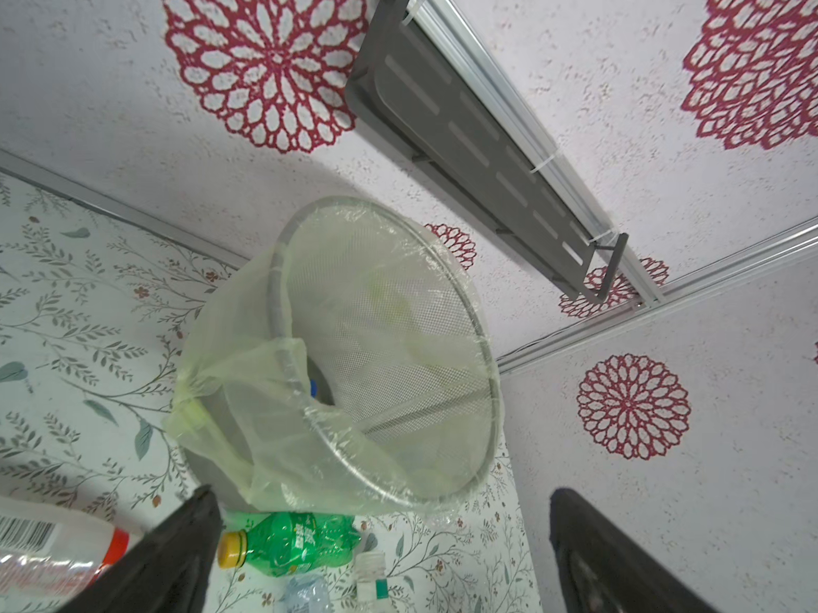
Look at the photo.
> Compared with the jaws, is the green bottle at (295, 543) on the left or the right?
From what I can see, left.
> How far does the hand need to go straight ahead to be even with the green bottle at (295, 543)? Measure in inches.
About 6.6 in along the axis.
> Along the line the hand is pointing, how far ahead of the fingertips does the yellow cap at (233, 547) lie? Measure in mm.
I'd say 150 mm.
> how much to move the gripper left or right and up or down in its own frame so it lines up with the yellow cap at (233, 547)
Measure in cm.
It's 16.2 cm to the left and 27.1 cm down.
